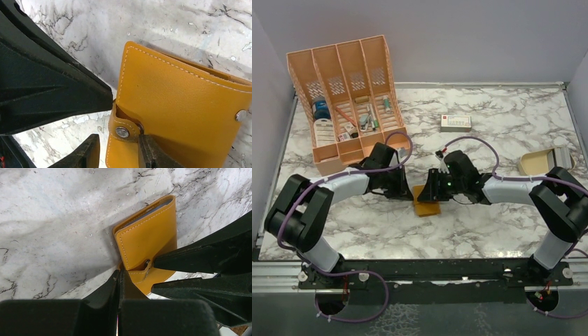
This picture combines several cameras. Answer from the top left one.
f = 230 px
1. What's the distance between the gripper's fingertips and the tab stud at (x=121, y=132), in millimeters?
9 millimeters
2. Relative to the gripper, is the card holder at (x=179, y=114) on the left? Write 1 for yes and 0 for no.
0
